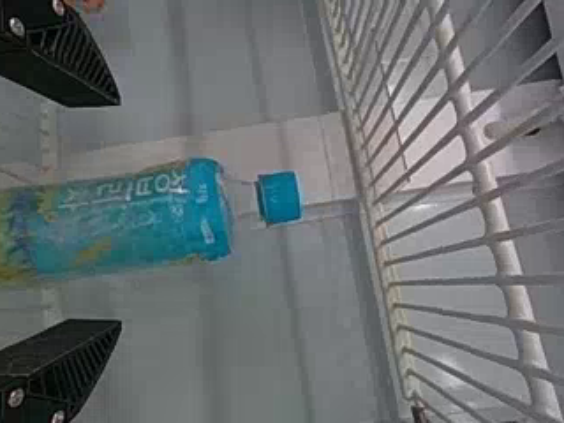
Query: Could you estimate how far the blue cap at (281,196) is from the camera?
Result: The camera is separated from the blue cap at (281,196) by 9.0 inches.
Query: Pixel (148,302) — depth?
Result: From the lens, pixel (148,302) is about 13.5 inches away.
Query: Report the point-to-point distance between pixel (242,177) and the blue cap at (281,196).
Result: The Euclidean distance from pixel (242,177) to the blue cap at (281,196) measures 5.2 inches.
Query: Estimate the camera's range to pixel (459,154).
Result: Looking through the camera, pixel (459,154) is about 13.5 inches away.
